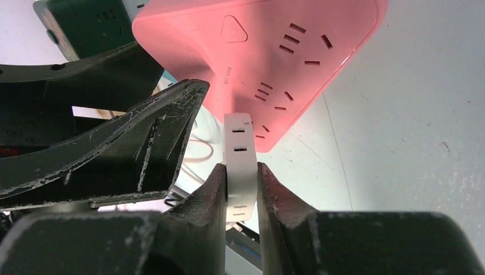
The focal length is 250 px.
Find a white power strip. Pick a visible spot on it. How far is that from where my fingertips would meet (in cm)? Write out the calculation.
Where the fingertips would meet: pixel (243, 166), depth ~ 14.9 cm
White power strip: pixel (239, 152), depth ~ 13.7 cm
Forward = object depth - fingertip depth = 13.7 - 14.9 = -1.2 cm
Right of the fingertips ~ -0.2 cm
Down from the fingertips ~ -1.0 cm
Total distance = sqrt(forward**2 + right**2 + down**2) = sqrt((-1.2)**2 + (-0.2)**2 + (-1.0)**2) = 1.6 cm
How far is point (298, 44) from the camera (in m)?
0.113
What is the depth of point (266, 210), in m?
0.080
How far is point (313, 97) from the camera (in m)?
0.135
